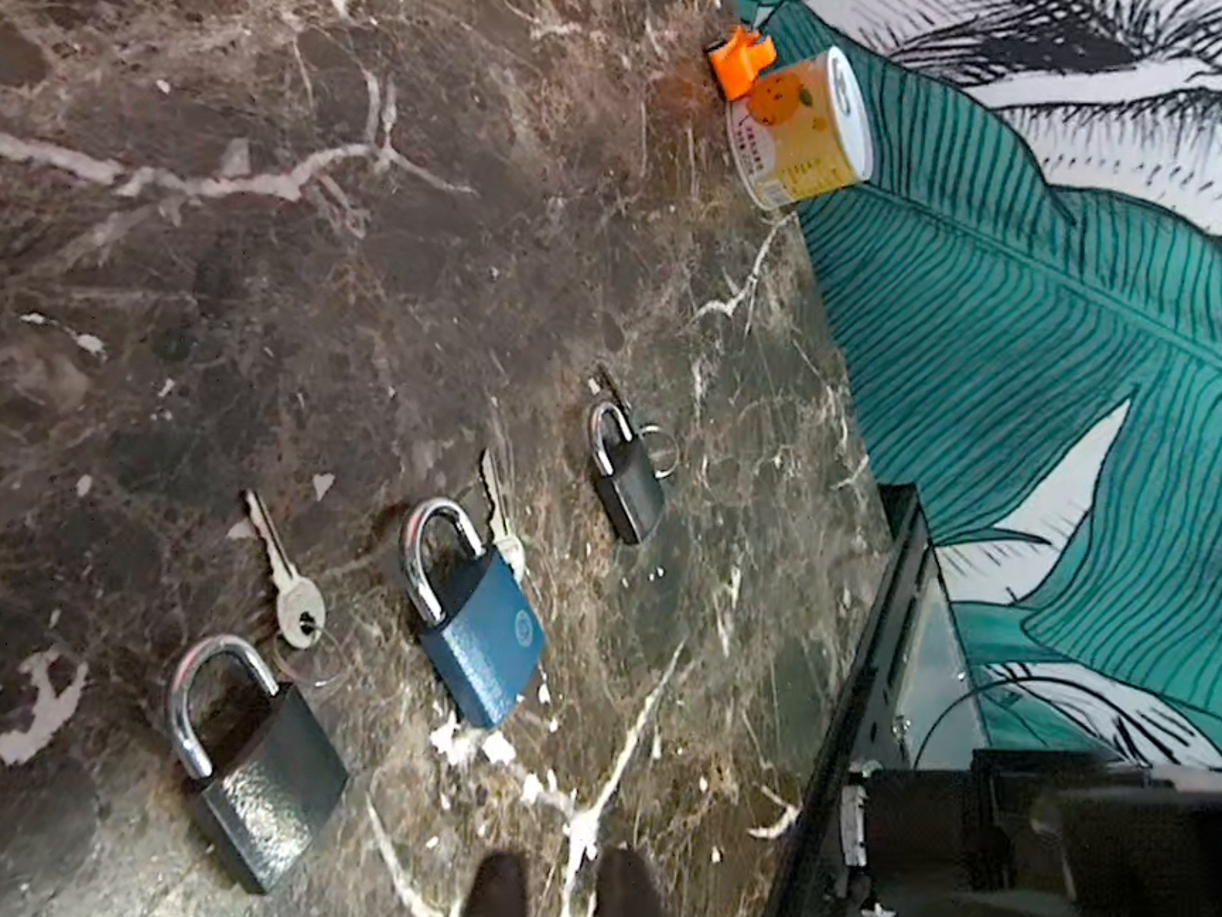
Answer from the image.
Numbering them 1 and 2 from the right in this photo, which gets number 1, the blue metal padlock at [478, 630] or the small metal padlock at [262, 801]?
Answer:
The blue metal padlock.
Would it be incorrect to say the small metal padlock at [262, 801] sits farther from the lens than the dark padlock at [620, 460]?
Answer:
Yes.
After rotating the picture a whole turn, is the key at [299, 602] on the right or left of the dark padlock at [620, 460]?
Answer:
Left.
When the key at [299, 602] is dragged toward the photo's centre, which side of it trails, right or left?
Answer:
Left.
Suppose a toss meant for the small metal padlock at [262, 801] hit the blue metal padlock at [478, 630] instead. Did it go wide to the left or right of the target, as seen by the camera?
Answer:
Right.
